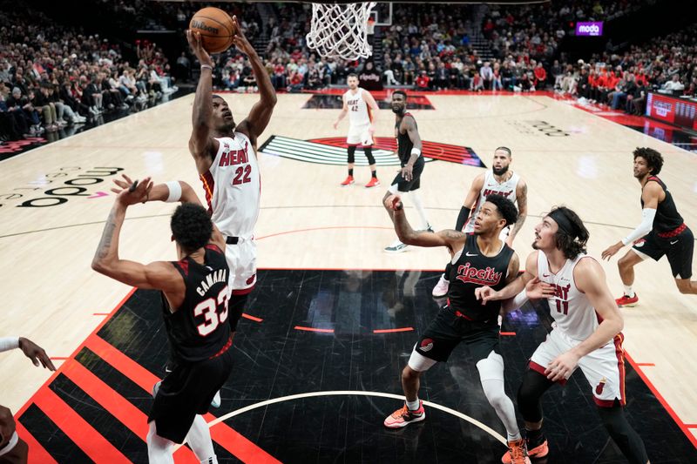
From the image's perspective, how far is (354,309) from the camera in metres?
5.95

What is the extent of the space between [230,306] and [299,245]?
3.26 meters

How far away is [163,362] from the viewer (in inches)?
196

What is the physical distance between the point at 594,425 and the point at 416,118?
558 inches

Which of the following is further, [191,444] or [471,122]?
[471,122]

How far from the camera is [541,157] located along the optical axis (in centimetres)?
1282

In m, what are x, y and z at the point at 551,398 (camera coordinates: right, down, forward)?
(1.46, 1.20, 4.57)

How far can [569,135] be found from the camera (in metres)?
15.4

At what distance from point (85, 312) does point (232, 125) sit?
8.82ft

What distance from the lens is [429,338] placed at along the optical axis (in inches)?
155

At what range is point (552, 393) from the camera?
4.63 metres

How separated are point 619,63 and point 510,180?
21.6 m

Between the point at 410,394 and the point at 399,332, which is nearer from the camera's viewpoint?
the point at 410,394

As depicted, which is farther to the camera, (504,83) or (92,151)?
(504,83)

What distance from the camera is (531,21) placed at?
30391 mm

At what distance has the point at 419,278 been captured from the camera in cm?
671

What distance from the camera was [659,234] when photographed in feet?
18.5

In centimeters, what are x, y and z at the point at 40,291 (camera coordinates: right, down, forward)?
(-307, 59, 630)

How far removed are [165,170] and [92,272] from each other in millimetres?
4951

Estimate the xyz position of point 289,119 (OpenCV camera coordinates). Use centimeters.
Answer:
(-160, -306, 1723)

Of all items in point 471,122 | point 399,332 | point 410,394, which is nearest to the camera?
point 410,394

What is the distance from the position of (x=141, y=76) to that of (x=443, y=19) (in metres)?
15.6

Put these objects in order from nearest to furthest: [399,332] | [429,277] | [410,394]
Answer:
[410,394]
[399,332]
[429,277]
